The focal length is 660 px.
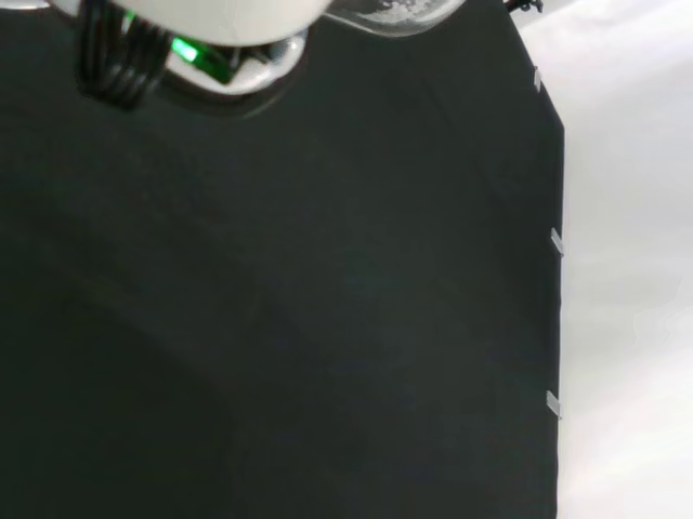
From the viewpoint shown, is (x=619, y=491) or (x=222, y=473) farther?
(x=619, y=491)

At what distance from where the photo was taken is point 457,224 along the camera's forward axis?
0.690m

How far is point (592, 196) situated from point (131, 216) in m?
0.816

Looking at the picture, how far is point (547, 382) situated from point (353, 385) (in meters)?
0.424

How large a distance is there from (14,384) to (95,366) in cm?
3.9

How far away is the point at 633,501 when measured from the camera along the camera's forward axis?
731 mm

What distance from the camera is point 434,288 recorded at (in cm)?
62.1

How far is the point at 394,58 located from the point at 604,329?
0.464m

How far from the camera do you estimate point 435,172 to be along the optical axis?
668 mm

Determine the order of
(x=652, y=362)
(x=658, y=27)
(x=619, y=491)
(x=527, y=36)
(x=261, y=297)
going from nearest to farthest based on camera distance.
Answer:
(x=261, y=297)
(x=619, y=491)
(x=652, y=362)
(x=658, y=27)
(x=527, y=36)

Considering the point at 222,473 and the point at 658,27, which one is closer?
the point at 222,473

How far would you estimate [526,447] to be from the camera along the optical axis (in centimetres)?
73.2

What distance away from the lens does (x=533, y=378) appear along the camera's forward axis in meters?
0.789

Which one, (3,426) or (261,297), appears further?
(261,297)

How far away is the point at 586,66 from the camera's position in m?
1.156

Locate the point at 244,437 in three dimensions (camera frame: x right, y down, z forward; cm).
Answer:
(-6.1, 10.2, 38.3)

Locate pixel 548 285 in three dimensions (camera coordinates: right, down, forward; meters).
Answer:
(0.270, 0.035, 0.900)

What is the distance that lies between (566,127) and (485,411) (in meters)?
0.628

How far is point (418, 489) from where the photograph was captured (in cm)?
53.1

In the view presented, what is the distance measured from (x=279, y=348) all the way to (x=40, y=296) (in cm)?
16.2

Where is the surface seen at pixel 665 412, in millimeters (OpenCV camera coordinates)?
(360, 174, 762)

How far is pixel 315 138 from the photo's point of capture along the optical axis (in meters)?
0.500

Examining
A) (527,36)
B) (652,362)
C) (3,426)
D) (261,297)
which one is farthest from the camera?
(527,36)
